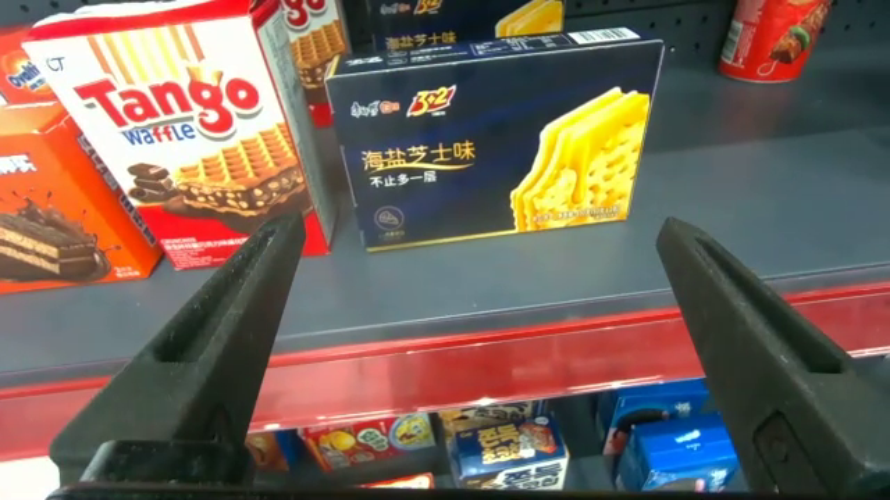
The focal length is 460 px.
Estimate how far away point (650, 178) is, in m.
0.285
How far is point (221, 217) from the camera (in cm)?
22.1
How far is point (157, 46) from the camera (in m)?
0.177
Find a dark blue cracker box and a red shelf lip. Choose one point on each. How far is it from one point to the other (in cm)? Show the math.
Dark blue cracker box: at (494, 131), depth ≈ 21.7 cm
Red shelf lip: at (556, 347), depth ≈ 21.4 cm
Offset across the image ≈ 10.7 cm
Depth offset = 21.7 - 21.4 = 0.3 cm
Distance = √(offset across the image² + depth offset²) = √(10.7² + 0.3²) = 10.7 cm
